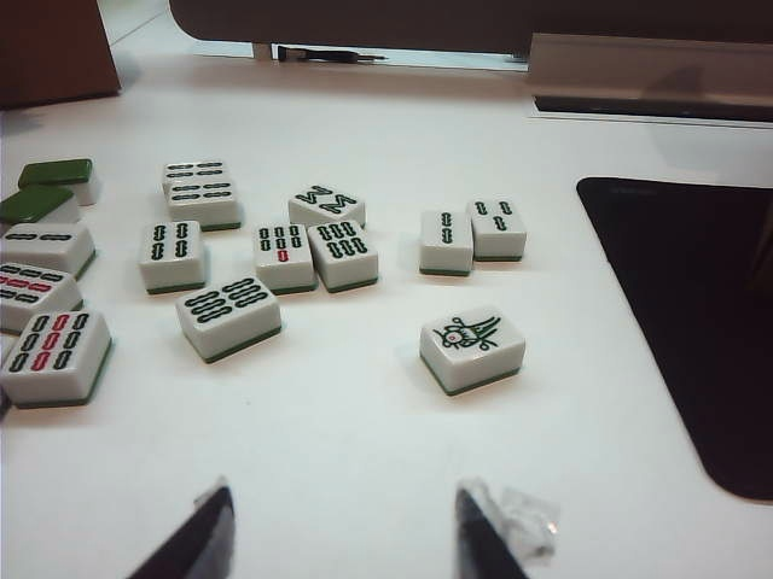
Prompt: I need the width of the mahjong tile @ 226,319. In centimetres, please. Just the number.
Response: 4.7

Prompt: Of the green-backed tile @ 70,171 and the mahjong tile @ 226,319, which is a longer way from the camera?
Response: green-backed tile

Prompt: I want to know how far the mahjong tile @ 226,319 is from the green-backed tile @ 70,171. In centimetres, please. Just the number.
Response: 21.0

